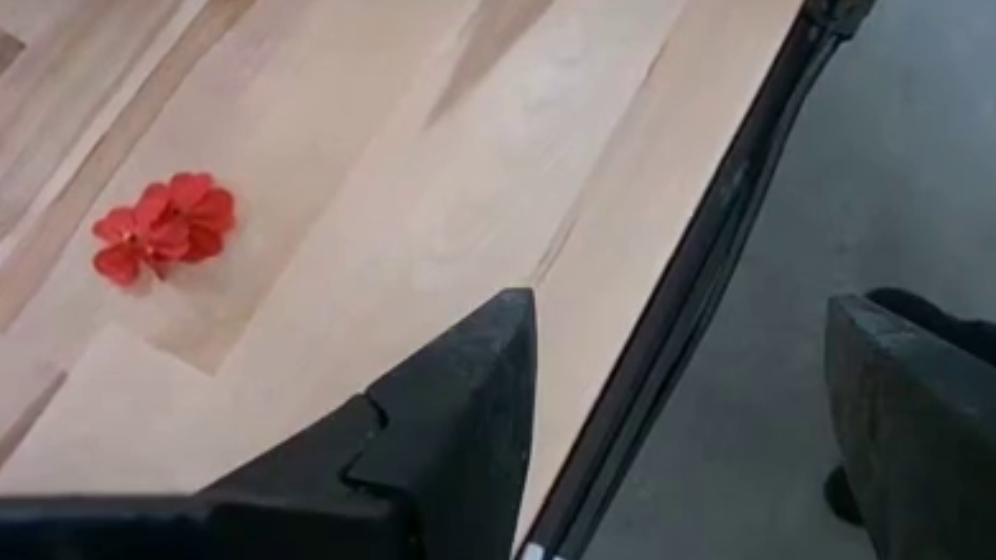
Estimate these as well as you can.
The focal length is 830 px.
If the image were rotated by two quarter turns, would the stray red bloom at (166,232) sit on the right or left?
Right.

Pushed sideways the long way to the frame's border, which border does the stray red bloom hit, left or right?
Right.

